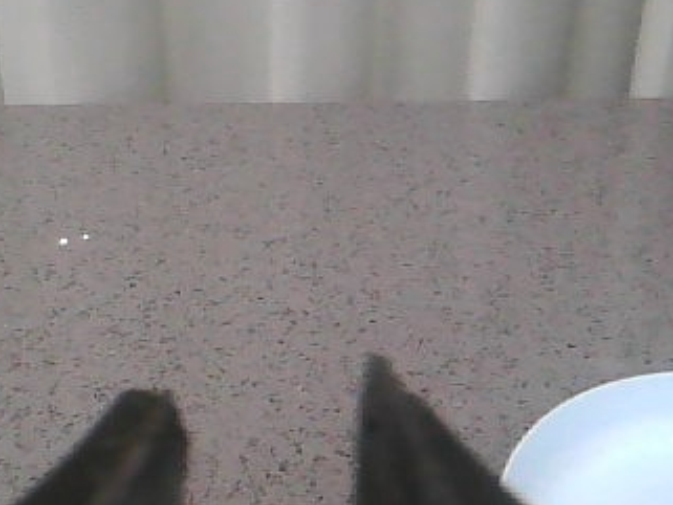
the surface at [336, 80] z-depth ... 68.4 cm
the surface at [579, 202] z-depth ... 56.3 cm
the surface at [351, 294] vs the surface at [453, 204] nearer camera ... the surface at [351, 294]
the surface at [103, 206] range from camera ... 55.4 cm
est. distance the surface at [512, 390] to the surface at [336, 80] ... 31.7 cm
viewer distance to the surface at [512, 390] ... 42.6 cm
